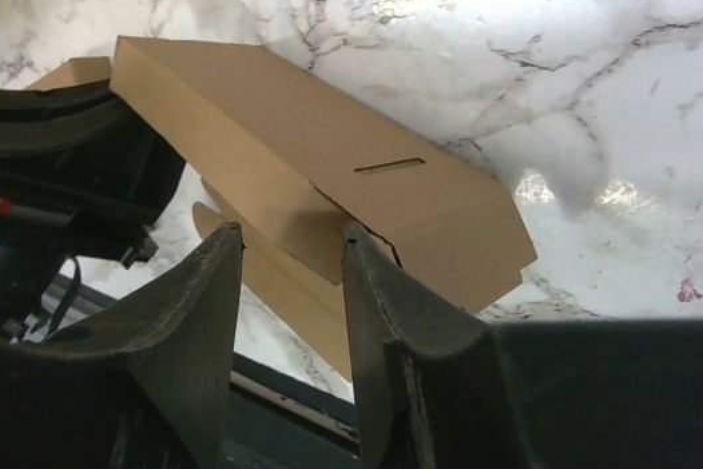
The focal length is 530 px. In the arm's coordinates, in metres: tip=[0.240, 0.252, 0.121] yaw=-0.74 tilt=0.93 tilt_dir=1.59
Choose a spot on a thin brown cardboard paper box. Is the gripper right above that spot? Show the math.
Thin brown cardboard paper box: pixel (301, 157)
Where the gripper would land: (317, 224)
Offset right in the image: about -0.016 m
Offset up in the image: about 0.016 m
Image right, in the arm's axes = (cos(yaw), sin(yaw)) = (cos(-0.74), sin(-0.74)) = (0.738, -0.674)
Image up, in the arm's axes = (-sin(yaw), cos(yaw)) = (0.674, 0.738)
Move = offset right * image right + offset up * image up = -0.016 * (0.738, -0.674) + 0.016 * (0.674, 0.738) = (-0.001, 0.023) m
Target = tip + move = (0.240, 0.252) + (-0.001, 0.023) = (0.239, 0.275) m
Distance to move = sqrt((-0.001)^2 + 0.023^2) = 0.023 m
Lined up (within 0.02 m)? 0.023 >= 0.02, so no
